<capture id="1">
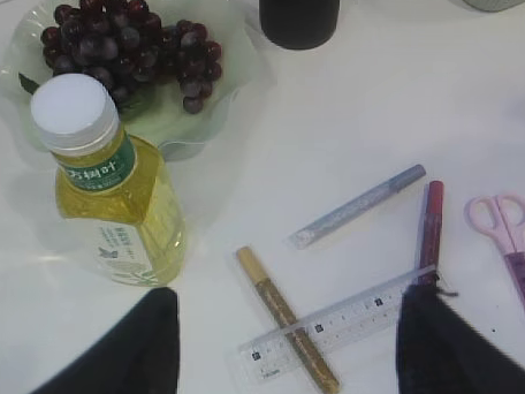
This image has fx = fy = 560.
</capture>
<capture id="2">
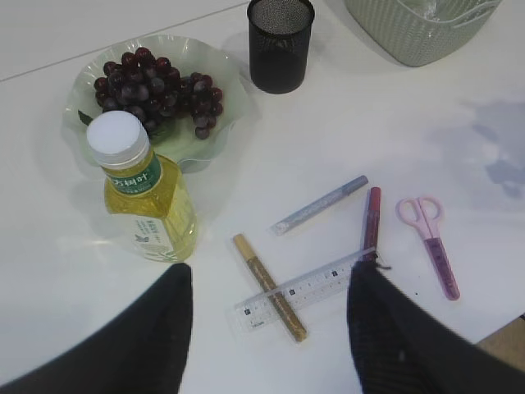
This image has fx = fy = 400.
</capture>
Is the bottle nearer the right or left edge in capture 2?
Left
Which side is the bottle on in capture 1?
Left
